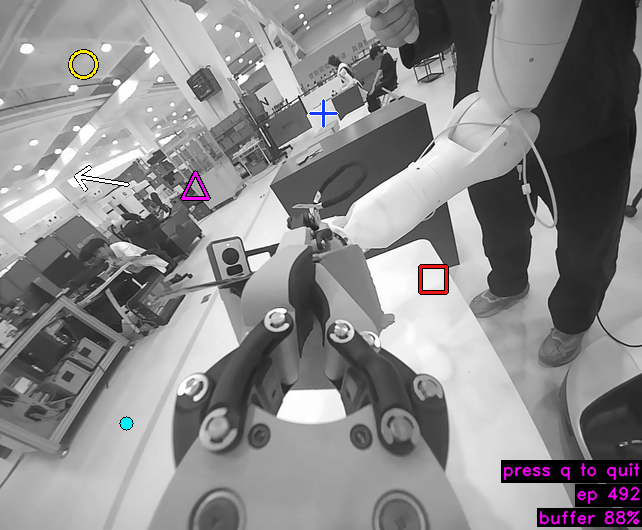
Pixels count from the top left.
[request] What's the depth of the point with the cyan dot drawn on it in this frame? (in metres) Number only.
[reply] 1.77
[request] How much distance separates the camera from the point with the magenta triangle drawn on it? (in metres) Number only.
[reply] 4.96
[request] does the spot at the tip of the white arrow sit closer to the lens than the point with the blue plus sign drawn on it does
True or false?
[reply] False
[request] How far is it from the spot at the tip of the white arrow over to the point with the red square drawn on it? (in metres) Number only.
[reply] 7.89
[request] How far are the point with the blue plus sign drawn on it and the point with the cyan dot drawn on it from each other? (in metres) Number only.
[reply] 3.15
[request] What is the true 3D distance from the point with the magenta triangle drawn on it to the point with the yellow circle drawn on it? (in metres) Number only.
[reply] 3.11
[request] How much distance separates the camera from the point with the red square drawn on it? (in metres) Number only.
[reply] 0.57
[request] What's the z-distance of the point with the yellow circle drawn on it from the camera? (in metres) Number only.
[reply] 4.10
